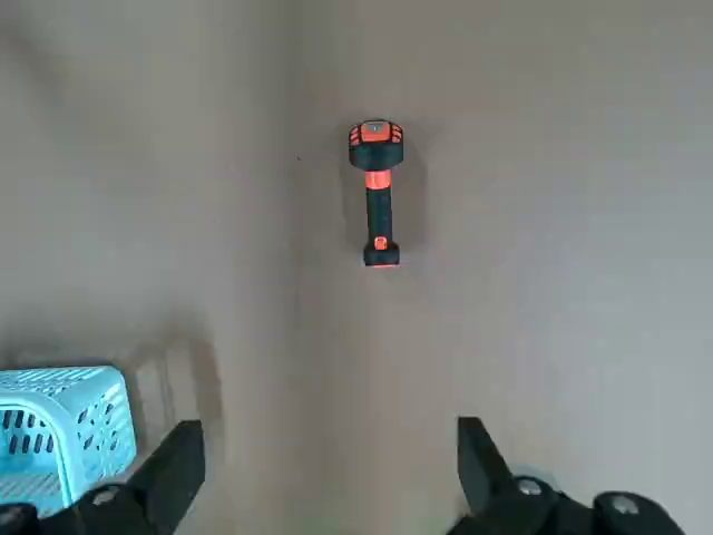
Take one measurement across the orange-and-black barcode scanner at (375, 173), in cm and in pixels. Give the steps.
Physical size ~ 19.1 cm
Opposite edges: (375, 119), (375, 265)
Size in pixels = 265 - 119 = 146 px
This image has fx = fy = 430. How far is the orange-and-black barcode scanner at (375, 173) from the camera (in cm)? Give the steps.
Distance from the camera = focal length * physical size / size in pixels = 430 * 19.1 / 146 = 56.3 cm
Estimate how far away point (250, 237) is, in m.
0.633
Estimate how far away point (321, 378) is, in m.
0.668
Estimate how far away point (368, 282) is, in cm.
63.6
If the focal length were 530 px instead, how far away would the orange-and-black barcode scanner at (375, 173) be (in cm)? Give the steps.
Distance from the camera = focal length * physical size / size in pixels = 530 * 19.1 / 146 = 69.3 cm
